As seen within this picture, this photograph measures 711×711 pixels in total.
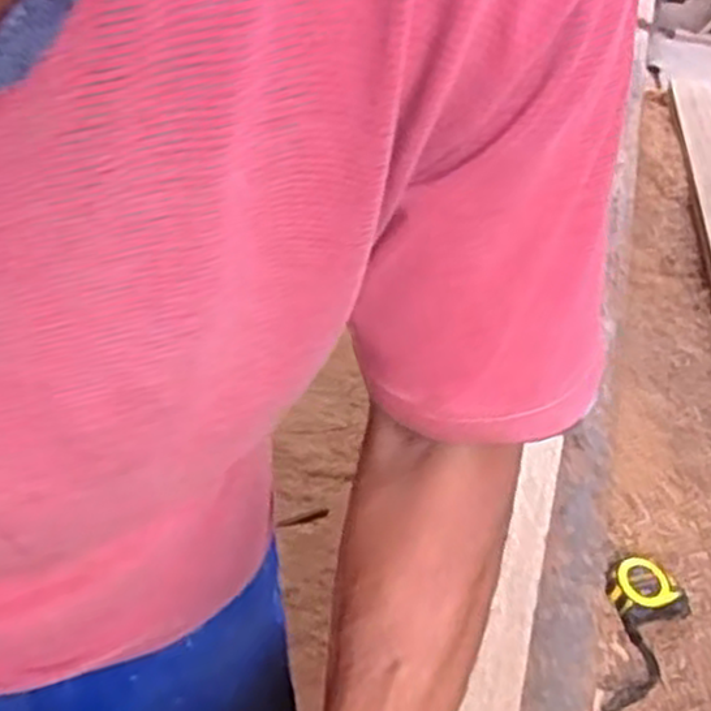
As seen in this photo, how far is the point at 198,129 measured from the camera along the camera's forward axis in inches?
9.82

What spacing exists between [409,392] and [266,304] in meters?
0.101

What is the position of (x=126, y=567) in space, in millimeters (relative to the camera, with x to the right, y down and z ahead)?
(-128, 119, 549)

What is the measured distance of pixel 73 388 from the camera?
0.299m

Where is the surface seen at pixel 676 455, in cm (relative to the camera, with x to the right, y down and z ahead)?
(39.0, 12.1, 113.9)

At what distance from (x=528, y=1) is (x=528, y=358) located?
0.548 ft

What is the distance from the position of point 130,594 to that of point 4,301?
13.40 inches

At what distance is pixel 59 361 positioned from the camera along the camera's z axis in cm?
28.8

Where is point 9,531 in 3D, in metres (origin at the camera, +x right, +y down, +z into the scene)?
(-0.125, 0.064, 0.358)

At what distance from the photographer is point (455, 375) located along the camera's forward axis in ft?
1.231

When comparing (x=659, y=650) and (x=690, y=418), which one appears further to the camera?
(x=690, y=418)

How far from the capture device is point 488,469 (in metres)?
0.426

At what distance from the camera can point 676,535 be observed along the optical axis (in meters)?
1.013

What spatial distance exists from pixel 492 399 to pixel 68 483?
16.4 cm

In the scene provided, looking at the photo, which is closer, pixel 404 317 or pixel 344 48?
pixel 344 48

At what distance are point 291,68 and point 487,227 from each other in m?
0.101

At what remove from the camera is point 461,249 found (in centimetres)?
32.9

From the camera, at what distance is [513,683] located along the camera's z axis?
575 millimetres

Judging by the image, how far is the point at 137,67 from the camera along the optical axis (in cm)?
23.0

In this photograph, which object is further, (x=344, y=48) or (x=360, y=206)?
(x=360, y=206)

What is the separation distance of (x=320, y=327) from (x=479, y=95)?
0.355 feet

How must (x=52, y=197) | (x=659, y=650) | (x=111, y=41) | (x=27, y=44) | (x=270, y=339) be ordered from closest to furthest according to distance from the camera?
(x=27, y=44) < (x=111, y=41) < (x=52, y=197) < (x=270, y=339) < (x=659, y=650)

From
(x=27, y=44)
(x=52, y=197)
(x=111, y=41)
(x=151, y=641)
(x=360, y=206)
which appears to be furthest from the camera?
(x=151, y=641)
